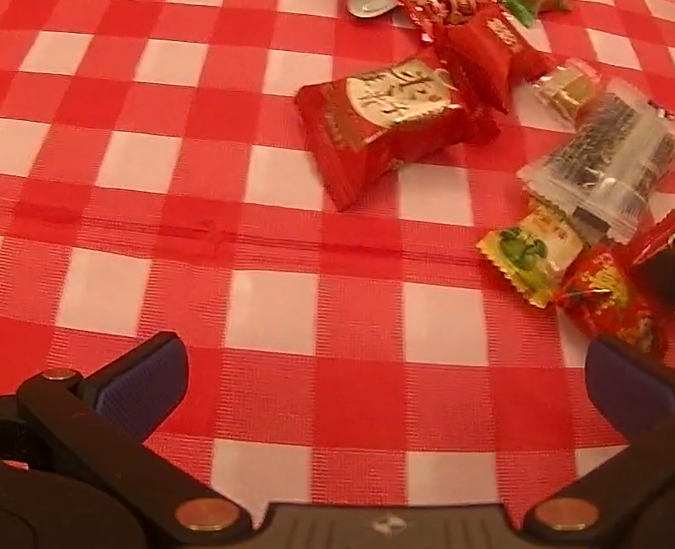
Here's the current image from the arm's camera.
Find which of pixel (585, 127) and pixel (621, 62) lies farther from the camera.
[A] pixel (585, 127) [B] pixel (621, 62)
=> [B]
Quick check: how far is pixel (363, 11) from pixel (520, 225)?
[A] 13.2 centimetres [B] 21.5 centimetres
=> [A]
Next, the distance between pixel (585, 127) and pixel (148, 1).
[A] 41.1 centimetres [B] 20.6 centimetres [C] 29.1 centimetres [D] 57.9 centimetres
=> [B]
camera to pixel (520, 225) distance pls
[A] 20.3 centimetres [B] 51.1 centimetres [C] 32.2 centimetres
=> [A]
Which of pixel (643, 479) and pixel (339, 222) is the camera farther from?
[A] pixel (643, 479) [B] pixel (339, 222)
=> [B]
